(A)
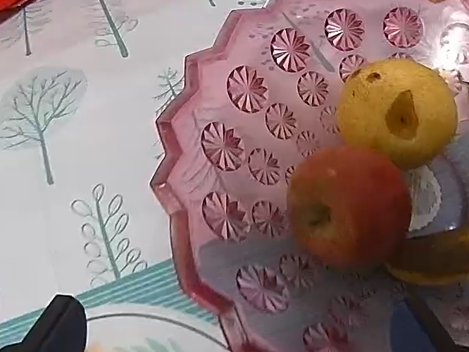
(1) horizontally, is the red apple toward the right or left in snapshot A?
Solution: Right
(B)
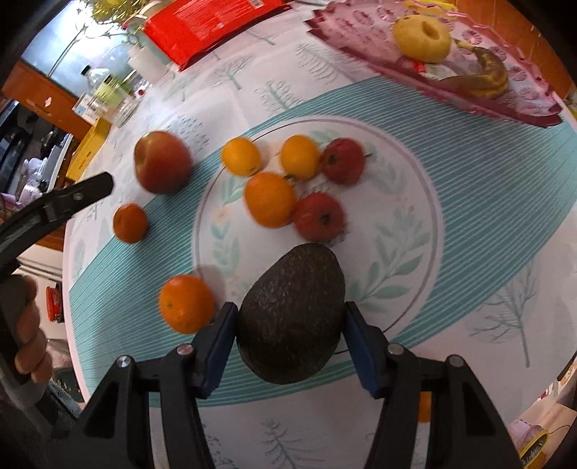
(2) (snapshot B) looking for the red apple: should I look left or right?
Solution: Left
